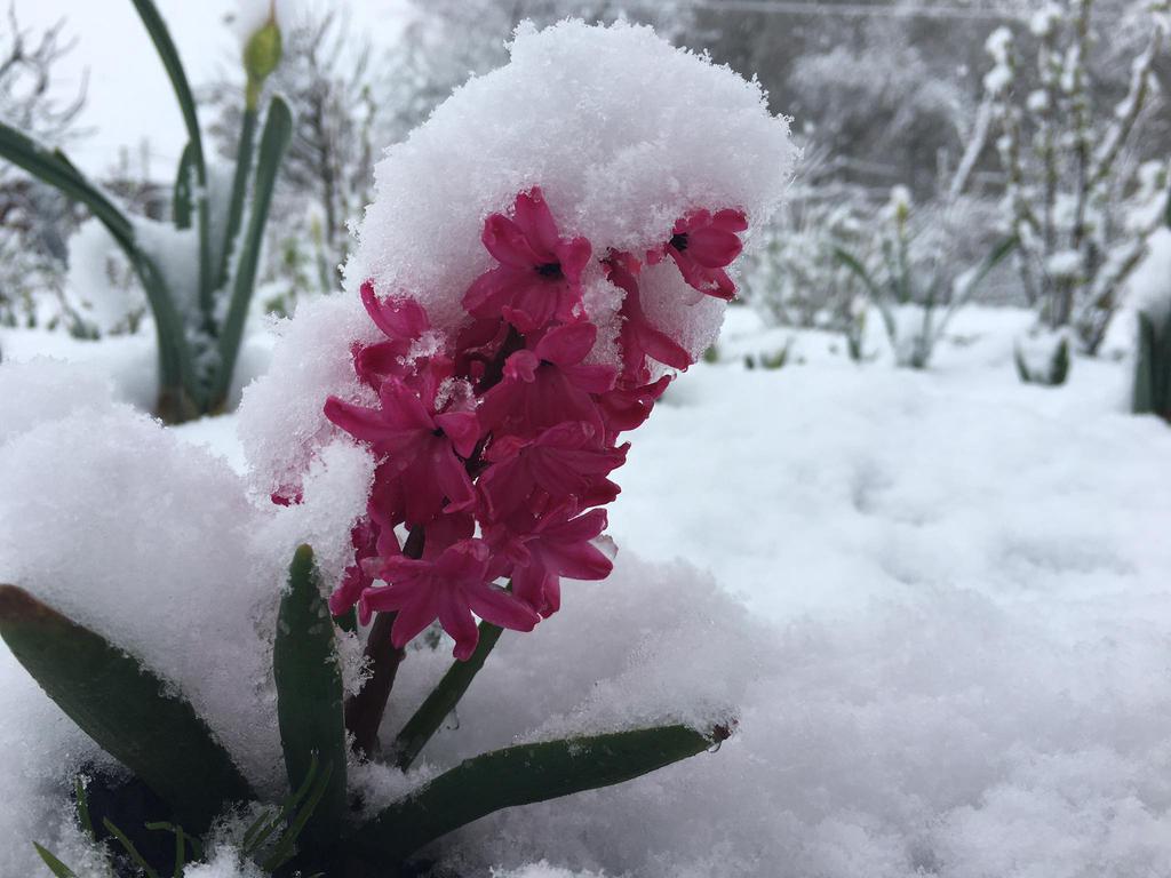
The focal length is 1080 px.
I'm curious how wide the snow-covered plant located at <916, 280> is. (in m) -> about 0.203 m
I'm curious how wide the thick green stem located at <237, 194> is. (in m) -> about 0.008 m
how far apart the dark red stem located at <384, 622> and the snow-covered plant located at <916, 280>
(in m) -> about 1.104 m
What depth would a depth sensor at the camera report for the dark red stem located at <384, 622>? (in m) -> about 0.251 m
